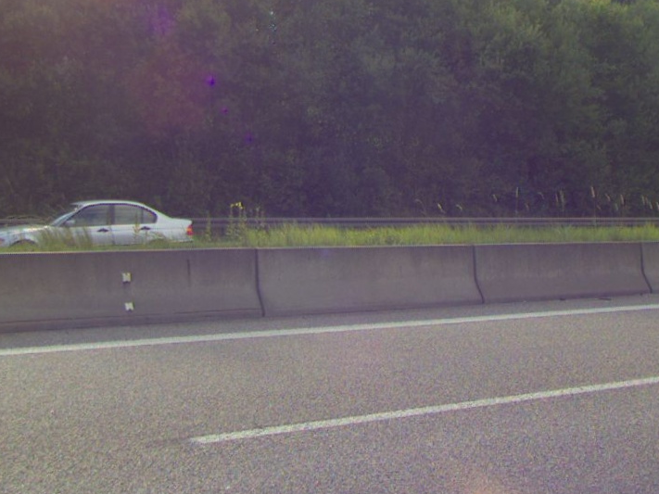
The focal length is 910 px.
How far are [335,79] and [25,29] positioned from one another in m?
12.9

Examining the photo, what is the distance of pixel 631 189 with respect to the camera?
47.3 m

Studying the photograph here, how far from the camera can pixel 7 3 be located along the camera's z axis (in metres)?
29.9

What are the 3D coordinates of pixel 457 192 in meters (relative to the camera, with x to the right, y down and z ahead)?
(5.64, -2.36, 40.66)

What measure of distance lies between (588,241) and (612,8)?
37.7 m

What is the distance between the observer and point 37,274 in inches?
391

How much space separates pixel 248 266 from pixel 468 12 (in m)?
35.1

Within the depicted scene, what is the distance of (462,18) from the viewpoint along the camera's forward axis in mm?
43473

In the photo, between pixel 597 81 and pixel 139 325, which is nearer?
pixel 139 325

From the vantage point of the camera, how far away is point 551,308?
11926mm

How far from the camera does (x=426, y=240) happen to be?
12.8m

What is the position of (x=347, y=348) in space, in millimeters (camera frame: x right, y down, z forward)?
(158, 936, 8849)

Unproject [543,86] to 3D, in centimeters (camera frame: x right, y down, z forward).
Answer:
(980, -710, 4207)

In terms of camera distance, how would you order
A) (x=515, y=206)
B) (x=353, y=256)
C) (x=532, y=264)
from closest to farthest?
(x=353, y=256) < (x=532, y=264) < (x=515, y=206)

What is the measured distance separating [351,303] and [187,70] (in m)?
29.2

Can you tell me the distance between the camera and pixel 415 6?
135 ft

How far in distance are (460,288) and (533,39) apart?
99.7 feet

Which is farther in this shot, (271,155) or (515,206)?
(515,206)

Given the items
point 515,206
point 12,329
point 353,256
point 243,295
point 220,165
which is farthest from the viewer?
point 515,206

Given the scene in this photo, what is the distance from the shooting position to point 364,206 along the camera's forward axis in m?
38.5

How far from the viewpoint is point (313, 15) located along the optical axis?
36.6 m

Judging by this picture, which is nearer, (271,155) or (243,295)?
(243,295)

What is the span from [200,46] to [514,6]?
17968mm
